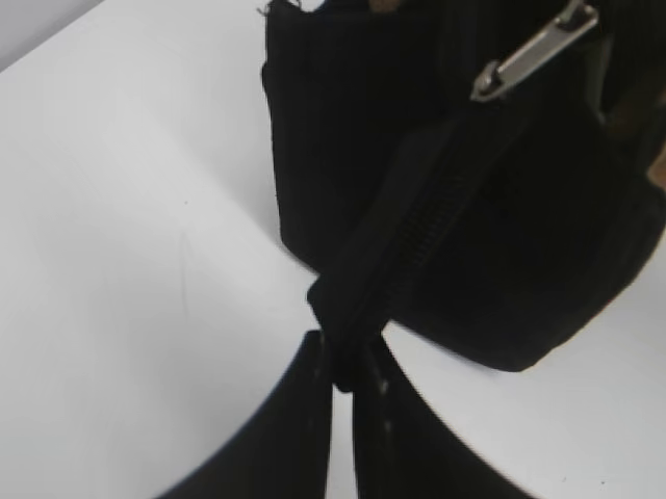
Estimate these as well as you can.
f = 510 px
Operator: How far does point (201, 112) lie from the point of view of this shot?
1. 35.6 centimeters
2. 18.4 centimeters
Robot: 1
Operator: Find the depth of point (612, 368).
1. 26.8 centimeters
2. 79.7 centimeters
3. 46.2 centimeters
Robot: 1
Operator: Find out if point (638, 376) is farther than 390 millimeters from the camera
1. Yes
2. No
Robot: 2
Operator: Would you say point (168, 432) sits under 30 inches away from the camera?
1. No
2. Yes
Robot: 2
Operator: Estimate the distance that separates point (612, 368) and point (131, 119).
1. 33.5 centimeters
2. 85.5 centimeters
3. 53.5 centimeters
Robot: 1
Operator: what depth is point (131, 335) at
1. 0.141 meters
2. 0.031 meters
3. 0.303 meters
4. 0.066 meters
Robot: 3
